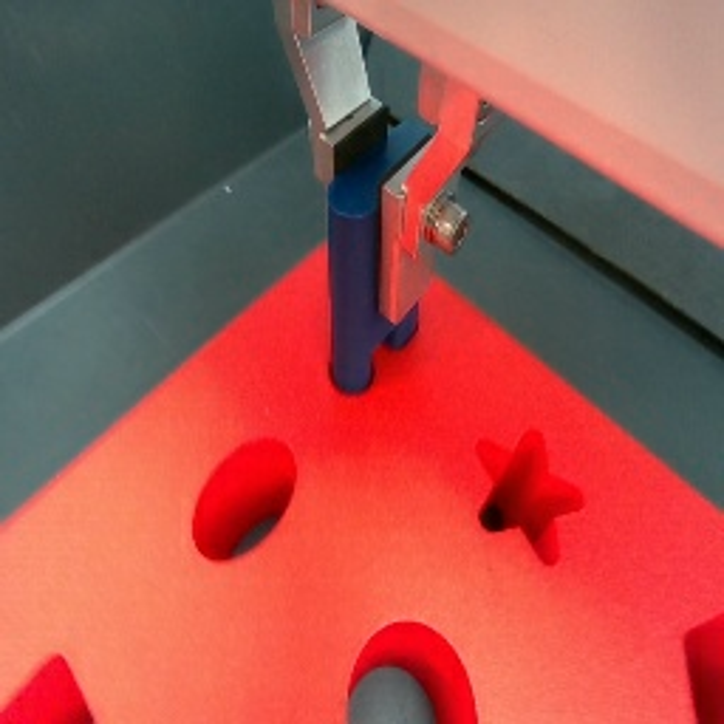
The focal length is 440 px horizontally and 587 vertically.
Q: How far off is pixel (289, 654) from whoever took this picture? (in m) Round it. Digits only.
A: 0.12
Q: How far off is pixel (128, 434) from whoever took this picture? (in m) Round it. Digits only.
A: 0.15
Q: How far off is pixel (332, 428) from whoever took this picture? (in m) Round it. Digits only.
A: 0.16
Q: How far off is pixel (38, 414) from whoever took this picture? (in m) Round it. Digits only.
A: 0.21
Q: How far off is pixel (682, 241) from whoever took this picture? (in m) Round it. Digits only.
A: 0.25
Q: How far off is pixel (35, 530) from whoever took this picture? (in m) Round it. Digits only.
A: 0.14
